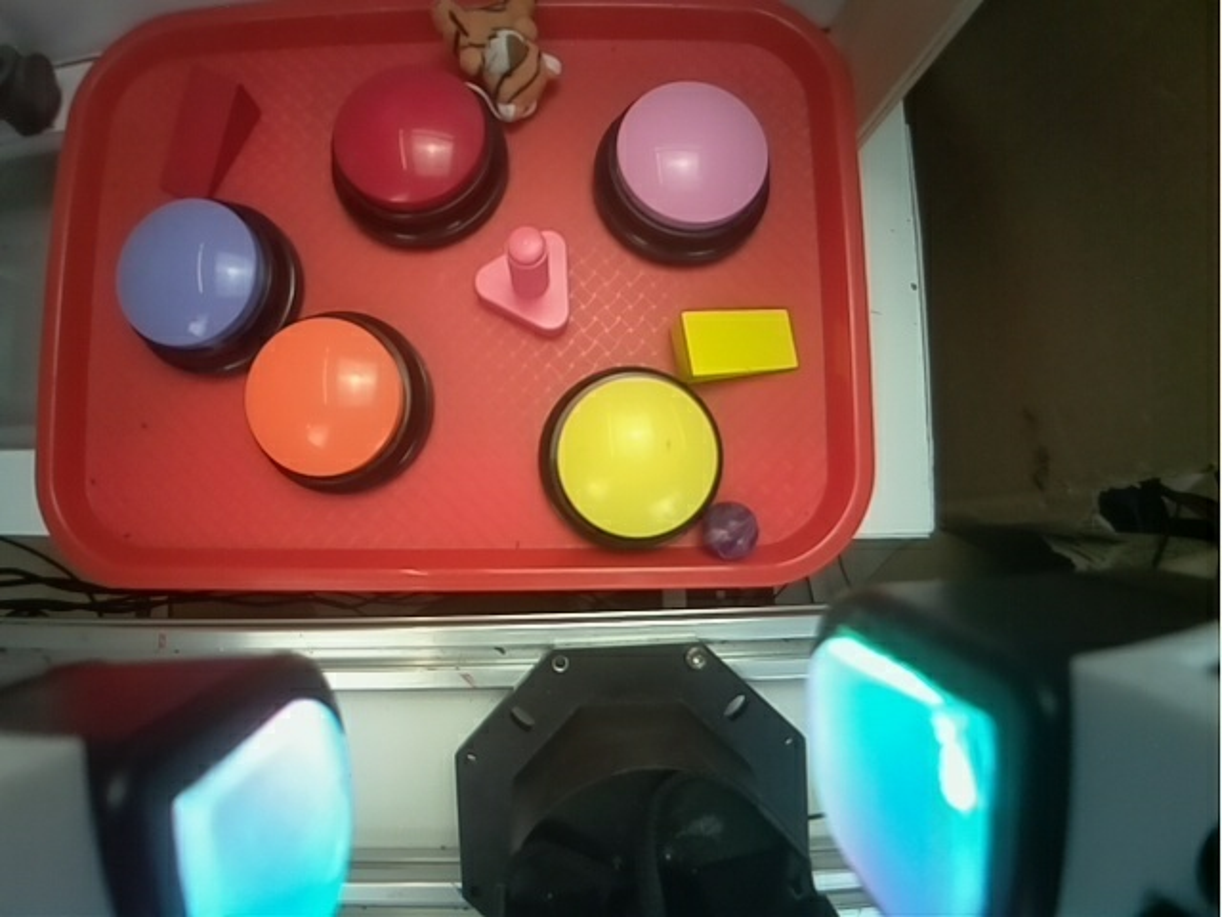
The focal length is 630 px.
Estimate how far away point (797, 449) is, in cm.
30.8
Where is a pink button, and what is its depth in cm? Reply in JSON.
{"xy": [690, 163], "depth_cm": 27.9}
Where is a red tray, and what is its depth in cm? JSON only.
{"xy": [115, 514], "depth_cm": 29.6}
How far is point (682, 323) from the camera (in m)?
0.289
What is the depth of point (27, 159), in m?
0.306
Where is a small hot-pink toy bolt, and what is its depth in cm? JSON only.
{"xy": [527, 279], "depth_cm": 26.9}
